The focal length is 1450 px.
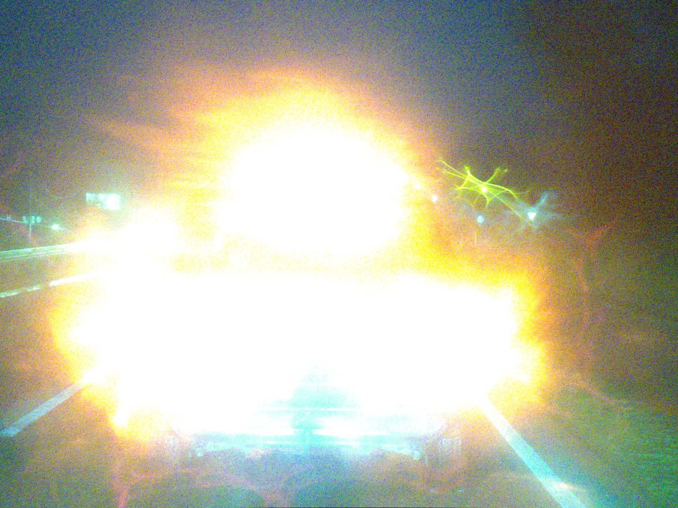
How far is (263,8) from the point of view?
7.17m

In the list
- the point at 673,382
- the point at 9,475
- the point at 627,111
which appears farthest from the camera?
the point at 627,111

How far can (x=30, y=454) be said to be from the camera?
9.36 meters

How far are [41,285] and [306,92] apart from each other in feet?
77.9

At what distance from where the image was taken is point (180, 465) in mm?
7354

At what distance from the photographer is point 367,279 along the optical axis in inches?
284

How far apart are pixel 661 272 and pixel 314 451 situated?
26.3 m

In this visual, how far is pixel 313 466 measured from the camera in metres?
7.20

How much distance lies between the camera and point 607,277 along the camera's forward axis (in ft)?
117

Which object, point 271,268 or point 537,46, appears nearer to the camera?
point 271,268

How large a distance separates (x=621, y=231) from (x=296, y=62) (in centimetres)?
3637

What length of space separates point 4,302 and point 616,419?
1649 cm

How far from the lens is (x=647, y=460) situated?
8758mm

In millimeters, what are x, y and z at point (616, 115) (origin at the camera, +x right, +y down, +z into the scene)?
(8428, -4171, 43971)

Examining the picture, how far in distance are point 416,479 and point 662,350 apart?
10263mm

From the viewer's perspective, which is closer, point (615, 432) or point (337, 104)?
point (337, 104)

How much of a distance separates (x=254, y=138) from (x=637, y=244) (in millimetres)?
32871

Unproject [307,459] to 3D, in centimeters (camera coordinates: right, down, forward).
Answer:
(-16, 101, 720)

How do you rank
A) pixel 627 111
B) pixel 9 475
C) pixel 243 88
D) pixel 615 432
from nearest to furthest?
pixel 243 88 < pixel 9 475 < pixel 615 432 < pixel 627 111

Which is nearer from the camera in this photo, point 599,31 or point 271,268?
point 271,268

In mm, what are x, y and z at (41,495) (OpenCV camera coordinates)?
(-1619, 1308, 7920)

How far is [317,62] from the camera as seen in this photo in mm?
7201

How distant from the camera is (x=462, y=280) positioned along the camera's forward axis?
726 cm
